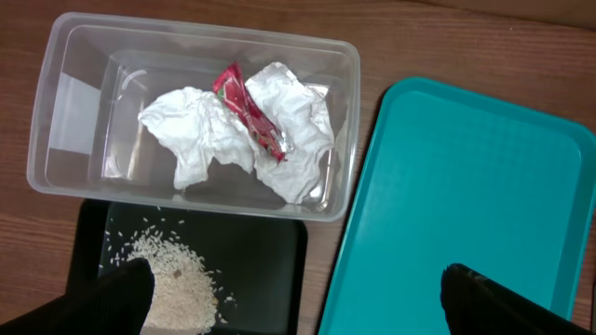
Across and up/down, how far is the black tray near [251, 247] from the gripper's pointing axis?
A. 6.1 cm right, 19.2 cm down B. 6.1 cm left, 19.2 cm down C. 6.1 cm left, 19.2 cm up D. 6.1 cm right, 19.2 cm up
B. 6.1 cm left, 19.2 cm down
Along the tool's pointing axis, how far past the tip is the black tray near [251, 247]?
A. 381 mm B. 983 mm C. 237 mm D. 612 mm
C. 237 mm
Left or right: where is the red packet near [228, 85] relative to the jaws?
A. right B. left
B. left
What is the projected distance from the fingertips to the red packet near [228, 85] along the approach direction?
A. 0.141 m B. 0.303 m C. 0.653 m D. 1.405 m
B. 0.303 m
